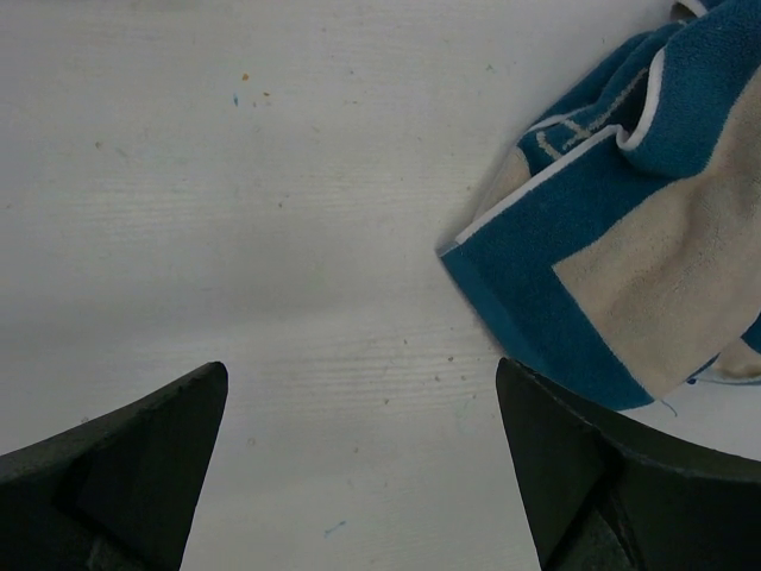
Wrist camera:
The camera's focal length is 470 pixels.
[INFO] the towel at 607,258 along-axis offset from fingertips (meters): 0.115
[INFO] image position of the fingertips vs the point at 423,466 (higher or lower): higher
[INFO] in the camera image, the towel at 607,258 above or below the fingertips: above
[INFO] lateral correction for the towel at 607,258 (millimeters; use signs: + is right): 139
